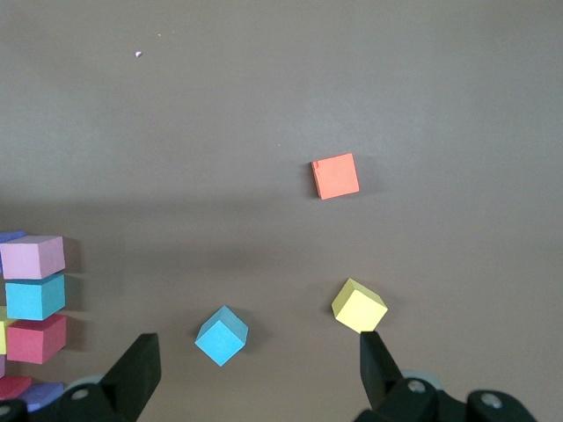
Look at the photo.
point <284, 15> z distance from camera (cm) = 54.2
depth at point <129, 172> (cm) = 58.0
spatial distance point <288, 317> to point <284, 15> (cm) = 51.1
camera depth of point <441, 301> (cm) = 60.3
point <288, 317> depth from viewpoint (cm) = 61.2
